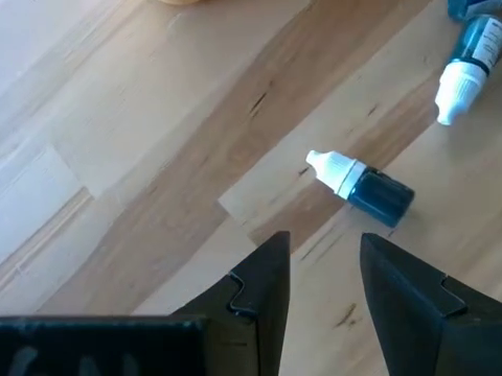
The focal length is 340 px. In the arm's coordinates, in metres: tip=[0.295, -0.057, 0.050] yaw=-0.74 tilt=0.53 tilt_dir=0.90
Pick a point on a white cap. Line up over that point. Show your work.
White cap: at (336, 171)
Going straight down, the gripper lands at: (326, 250)
Gap right in the picture: about 0.004 m
Gap up in the picture: about 0.034 m
Picture right, in the arm's axes = (cos(yaw), sin(yaw)) = (cos(-0.74), sin(-0.74)) = (0.738, -0.674)
Picture up, in the arm's axes = (-sin(yaw), cos(yaw)) = (0.674, 0.738)
Move = gap right * picture right + gap up * picture up = 0.004 * (0.738, -0.674) + 0.034 * (0.674, 0.738) = (0.026, 0.022) m
Goal = tip + move = (0.295, -0.057) + (0.026, 0.022) = (0.321, -0.035) m
Distance to move = sqrt(0.026^2 + 0.022^2) = 0.034 m
Already lined up (within 0.02 m)? 0.034 >= 0.02, so no
